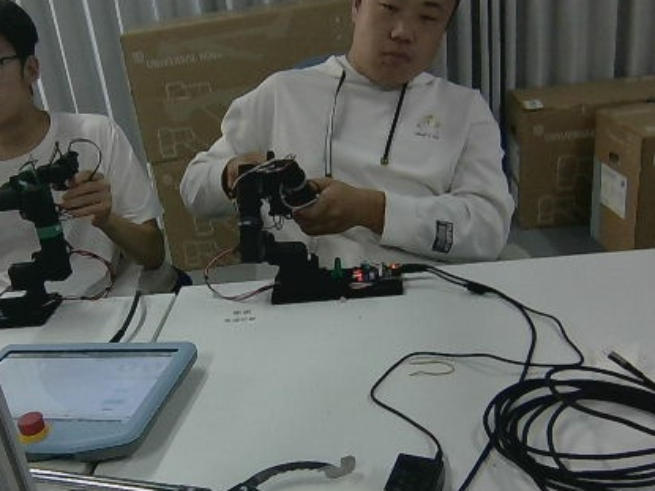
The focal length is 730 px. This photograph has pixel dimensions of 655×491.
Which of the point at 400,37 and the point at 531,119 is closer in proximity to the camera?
the point at 400,37

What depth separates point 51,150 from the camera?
1440 millimetres

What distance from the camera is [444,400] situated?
33.01 inches

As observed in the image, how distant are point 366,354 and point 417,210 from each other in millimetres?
434

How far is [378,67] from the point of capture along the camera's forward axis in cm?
134.9

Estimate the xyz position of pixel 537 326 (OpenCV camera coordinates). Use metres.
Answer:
(0.270, 0.105, 0.967)

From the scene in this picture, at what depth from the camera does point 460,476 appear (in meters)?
0.72

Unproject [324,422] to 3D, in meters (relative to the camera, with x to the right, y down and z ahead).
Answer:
(-0.003, 0.199, 0.819)

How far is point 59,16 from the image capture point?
3.13m

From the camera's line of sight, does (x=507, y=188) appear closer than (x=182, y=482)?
No

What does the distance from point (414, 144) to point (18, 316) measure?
0.77 metres

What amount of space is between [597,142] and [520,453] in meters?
2.30

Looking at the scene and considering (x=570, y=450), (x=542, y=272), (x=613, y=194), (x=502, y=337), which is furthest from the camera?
(x=613, y=194)

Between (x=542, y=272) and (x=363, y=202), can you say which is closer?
(x=542, y=272)

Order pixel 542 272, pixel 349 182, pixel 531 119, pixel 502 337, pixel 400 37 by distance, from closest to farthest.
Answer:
pixel 502 337
pixel 542 272
pixel 400 37
pixel 349 182
pixel 531 119

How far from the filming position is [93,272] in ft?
4.21

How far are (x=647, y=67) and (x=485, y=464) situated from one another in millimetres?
2932

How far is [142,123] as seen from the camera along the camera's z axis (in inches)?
111.09

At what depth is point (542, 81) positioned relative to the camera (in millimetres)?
3249

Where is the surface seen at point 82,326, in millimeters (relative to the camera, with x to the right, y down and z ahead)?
(-371, 122, 1087)

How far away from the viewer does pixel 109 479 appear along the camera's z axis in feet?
2.31

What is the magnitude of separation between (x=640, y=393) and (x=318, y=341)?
1.287 feet

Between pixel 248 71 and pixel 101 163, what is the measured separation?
1403 mm
